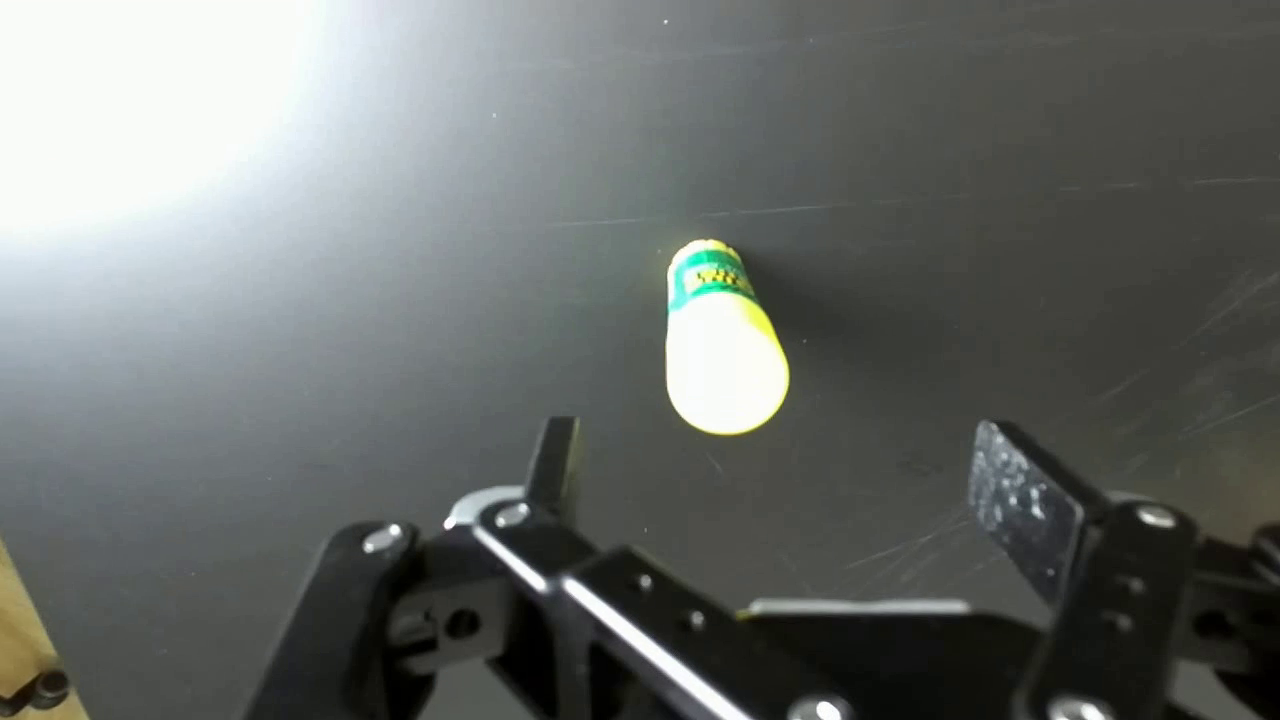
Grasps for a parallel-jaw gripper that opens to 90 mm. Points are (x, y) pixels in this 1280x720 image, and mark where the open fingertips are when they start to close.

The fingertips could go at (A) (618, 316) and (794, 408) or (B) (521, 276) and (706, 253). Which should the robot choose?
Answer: A

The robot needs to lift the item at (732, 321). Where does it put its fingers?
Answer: [[630, 360], [810, 327]]

